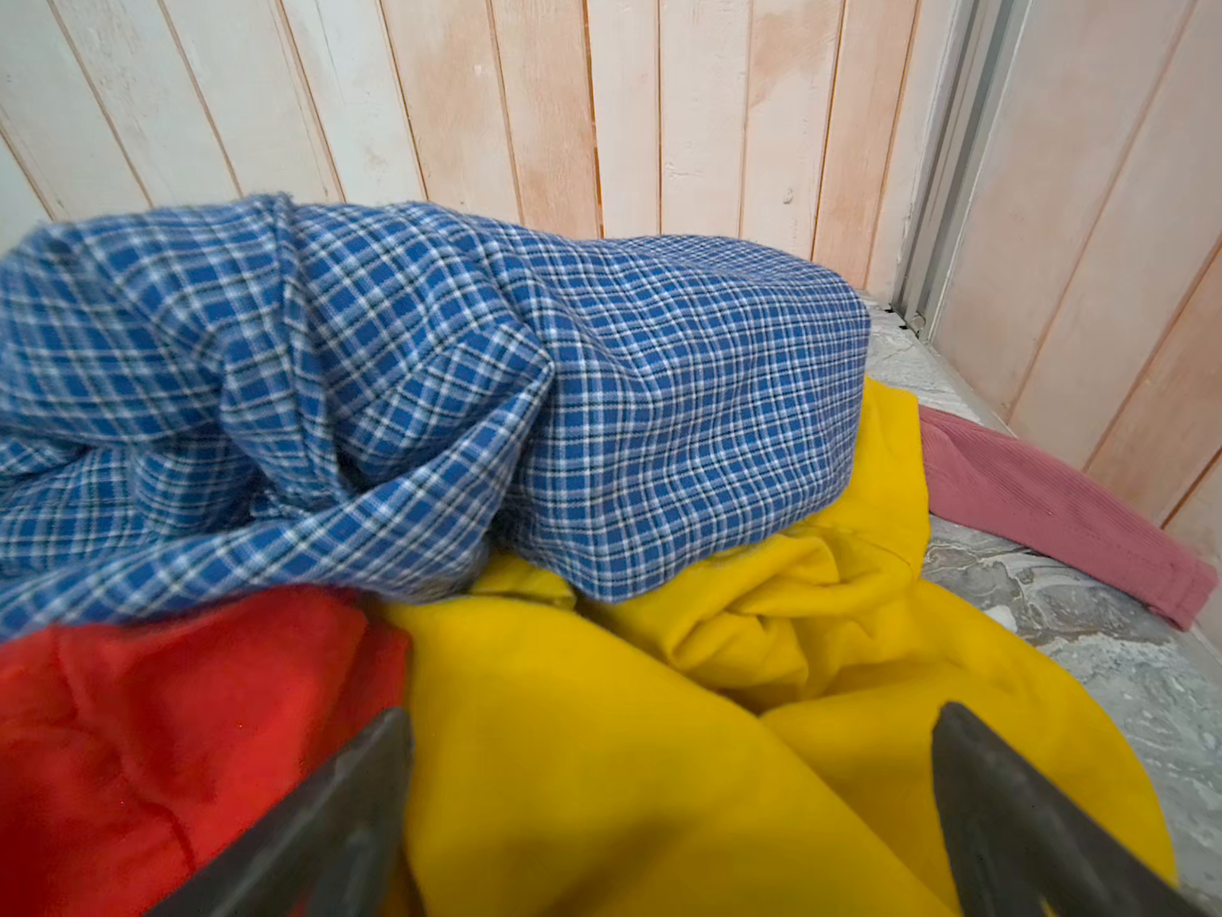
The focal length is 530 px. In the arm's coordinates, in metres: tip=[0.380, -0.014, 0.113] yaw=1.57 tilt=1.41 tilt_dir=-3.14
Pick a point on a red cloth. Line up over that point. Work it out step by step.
Red cloth: at (126, 743)
Going straight down, the gripper lands at: (666, 795)
Error right in the image ≈ -0.082 m
Error up in the image ≈ -0.007 m, after correcting for the viewing angle (in raw pixels, the point is above the landing spot)
Image right, in the arm's axes = (cos(yaw), sin(yaw)) = (cos(1.57), sin(1.57)) = (0.001, 1.000)
Image up, in the arm's axes = (-sin(yaw), cos(yaw)) = (-1.000, 0.001)
Move = error right × image right + error up × image up = -0.082 × (0.001, 1.000) + (-0.007) × (-1.000, 0.001) = (0.007, -0.082) m
Goal = tip + move = (0.380, -0.014) + (0.007, -0.082) = (0.387, -0.096) m
Length of the move = √(0.007² + (-0.082)²) = 0.082 m
Lined up already (within 0.02 m)? 0.082 ≥ 0.02, so no
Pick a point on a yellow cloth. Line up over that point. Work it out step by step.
Yellow cloth: at (603, 792)
Going straight down, the gripper lands at: (666, 795)
Error right in the image ≈ -0.013 m
Error up in the image ≈ 0.000 m
Image right, in the arm's axes = (cos(yaw), sin(yaw)) = (cos(1.57), sin(1.57)) = (0.001, 1.000)
Image up, in the arm's axes = (-sin(yaw), cos(yaw)) = (-1.000, 0.001)
Move = error right × image right + error up × image up = -0.013 × (0.001, 1.000) + 0.000 × (-1.000, 0.001) = (0.000, -0.013) m
Goal = tip + move = (0.380, -0.014) + (0.000, -0.013) = (0.380, -0.027) m
Length of the move = √(0.000² + (-0.013)²) = 0.013 m
Lined up already (within 0.02 m)? 0.013 < 0.02, so yes
